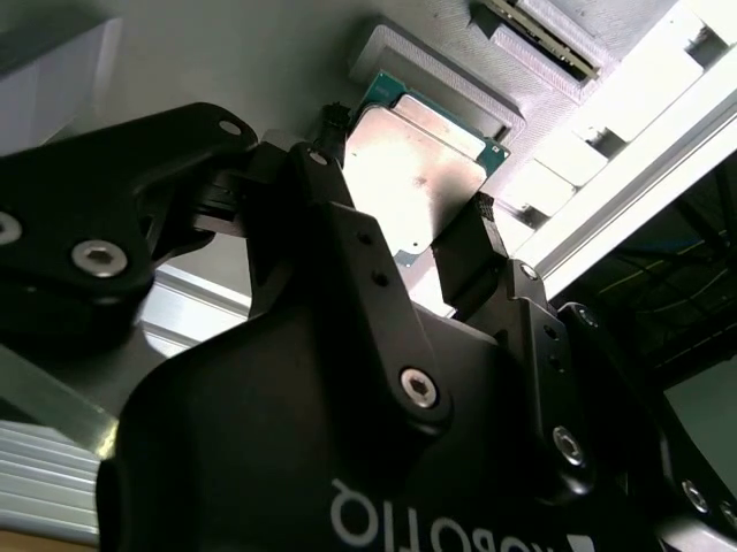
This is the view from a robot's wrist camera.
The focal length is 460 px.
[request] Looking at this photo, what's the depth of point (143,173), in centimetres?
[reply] 8.3cm.
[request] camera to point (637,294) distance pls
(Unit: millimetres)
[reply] 1326mm.
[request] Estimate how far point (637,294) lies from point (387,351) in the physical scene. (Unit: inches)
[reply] 58.4in.
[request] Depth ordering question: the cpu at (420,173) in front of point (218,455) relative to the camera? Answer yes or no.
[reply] No.
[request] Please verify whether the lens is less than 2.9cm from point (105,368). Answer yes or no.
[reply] No.
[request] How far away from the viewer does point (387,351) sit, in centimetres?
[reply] 7.1cm.
